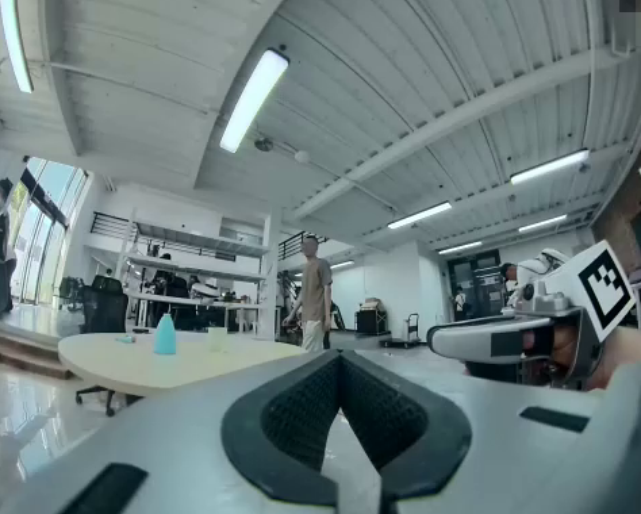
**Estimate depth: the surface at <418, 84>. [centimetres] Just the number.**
144.4

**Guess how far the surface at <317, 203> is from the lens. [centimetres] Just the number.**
342.6

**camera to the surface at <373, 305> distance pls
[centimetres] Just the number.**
529.8

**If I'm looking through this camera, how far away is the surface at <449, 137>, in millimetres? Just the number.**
1990

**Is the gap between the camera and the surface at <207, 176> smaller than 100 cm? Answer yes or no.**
No.

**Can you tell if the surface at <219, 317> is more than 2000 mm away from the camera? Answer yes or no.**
Yes.

